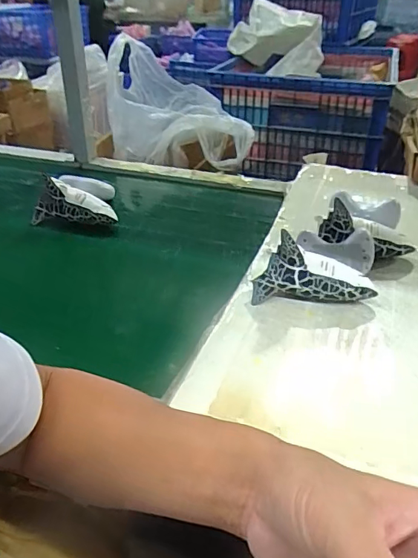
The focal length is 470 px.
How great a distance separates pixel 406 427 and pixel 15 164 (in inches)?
41.94

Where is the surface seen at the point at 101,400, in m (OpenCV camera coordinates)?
(-0.087, 0.099, 0.384)

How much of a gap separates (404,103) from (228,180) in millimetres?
1539

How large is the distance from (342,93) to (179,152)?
2.072ft

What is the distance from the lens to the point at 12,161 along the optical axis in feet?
3.94

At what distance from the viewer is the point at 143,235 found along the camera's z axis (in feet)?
2.88

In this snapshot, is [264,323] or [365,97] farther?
[365,97]

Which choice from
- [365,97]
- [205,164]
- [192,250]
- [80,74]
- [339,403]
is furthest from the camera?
[365,97]

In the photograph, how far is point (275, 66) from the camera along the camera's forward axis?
2.06 meters

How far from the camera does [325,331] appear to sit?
607mm

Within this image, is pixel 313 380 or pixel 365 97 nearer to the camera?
pixel 313 380

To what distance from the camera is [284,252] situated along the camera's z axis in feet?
2.07

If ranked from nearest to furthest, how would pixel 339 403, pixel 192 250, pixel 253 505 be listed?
1. pixel 253 505
2. pixel 339 403
3. pixel 192 250

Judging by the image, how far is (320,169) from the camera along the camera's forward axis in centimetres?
106.6

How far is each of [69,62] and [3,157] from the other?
0.32 meters

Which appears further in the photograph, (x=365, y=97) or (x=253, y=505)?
(x=365, y=97)

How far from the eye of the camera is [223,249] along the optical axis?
2.679ft

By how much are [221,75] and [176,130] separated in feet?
2.23

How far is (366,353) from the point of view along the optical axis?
58.4 centimetres

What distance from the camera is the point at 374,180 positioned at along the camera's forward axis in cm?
101.9

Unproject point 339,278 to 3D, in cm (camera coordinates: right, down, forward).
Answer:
(17.8, -0.1, 64.0)

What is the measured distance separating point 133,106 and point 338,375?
3.107 ft

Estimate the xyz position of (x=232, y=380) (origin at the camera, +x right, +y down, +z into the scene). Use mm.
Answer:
(27, 115, 531)
